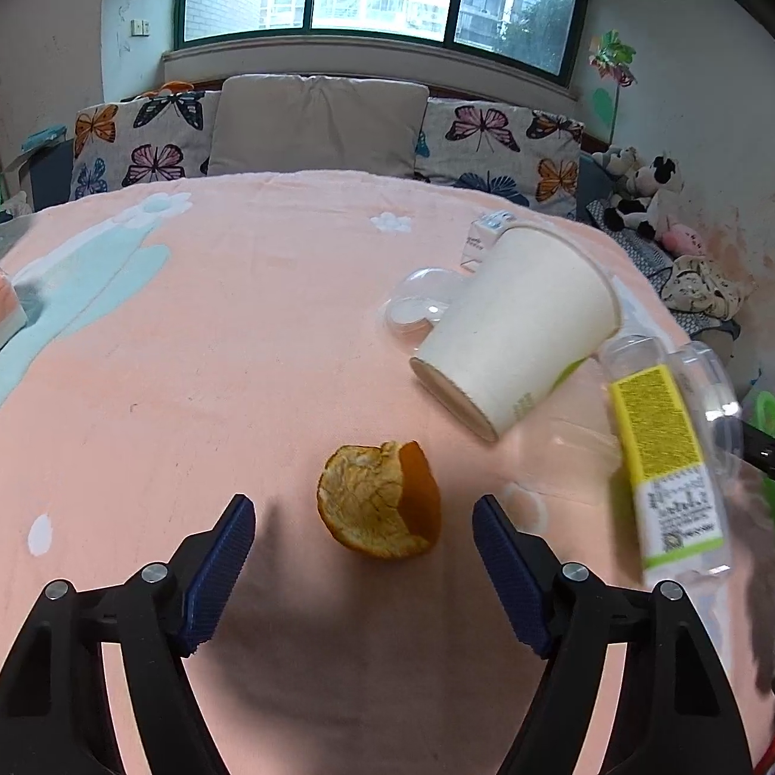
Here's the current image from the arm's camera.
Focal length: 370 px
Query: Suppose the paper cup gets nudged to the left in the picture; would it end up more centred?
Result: yes
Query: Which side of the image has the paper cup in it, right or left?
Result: right
